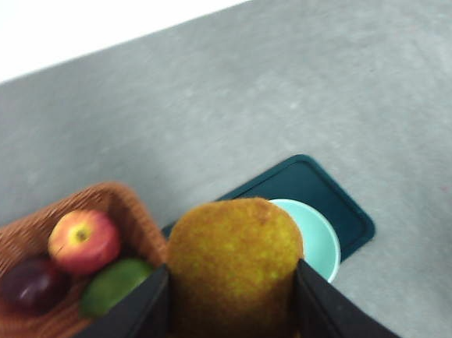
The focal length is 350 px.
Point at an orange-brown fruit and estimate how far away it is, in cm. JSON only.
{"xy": [236, 249], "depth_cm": 10.3}
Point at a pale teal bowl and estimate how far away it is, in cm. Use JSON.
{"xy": [320, 241], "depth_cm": 43.8}
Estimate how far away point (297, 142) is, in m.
0.564
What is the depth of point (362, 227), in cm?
49.3
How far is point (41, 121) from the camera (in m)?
0.539
